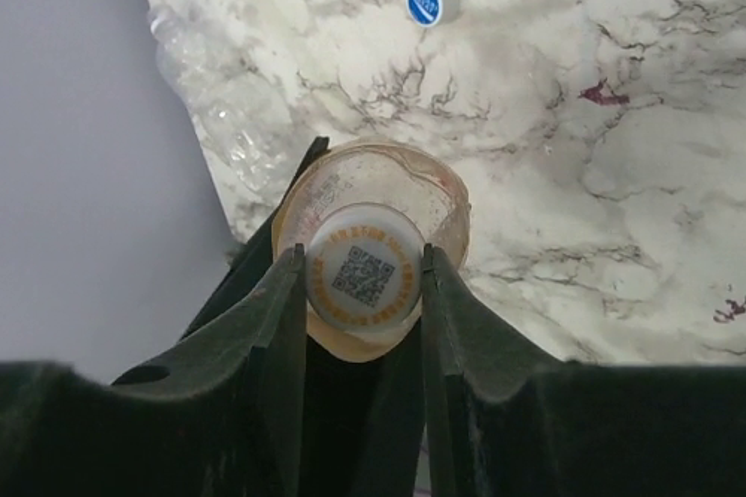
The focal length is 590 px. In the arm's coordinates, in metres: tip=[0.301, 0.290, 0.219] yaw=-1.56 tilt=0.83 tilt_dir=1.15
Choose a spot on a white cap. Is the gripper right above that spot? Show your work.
White cap: pixel (363, 267)
Spot straight below the gripper: (692, 60)
Error right in the image ≈ 0.005 m (as if seen from straight overhead; perspective puts the point's pixel left of the landing spot)
Error up in the image ≈ 0.006 m (as if seen from straight overhead; perspective puts the point's pixel below the landing spot)
Image right, in the arm's axes = (cos(yaw), sin(yaw)) = (cos(-1.56), sin(-1.56)) = (0.011, -1.000)
Image up, in the arm's axes = (-sin(yaw), cos(yaw)) = (1.000, 0.011)
Move = error right * image right + error up * image up = 0.005 * (0.011, -1.000) + 0.006 * (1.000, 0.011) = (0.006, -0.005) m
Goal = tip + move = (0.301, 0.290) + (0.006, -0.005) = (0.307, 0.285) m
Length of the move = sqrt(0.006^2 + (-0.005)^2) = 0.008 m
Lined up (within 0.02 m)? 0.008 < 0.02, so yes
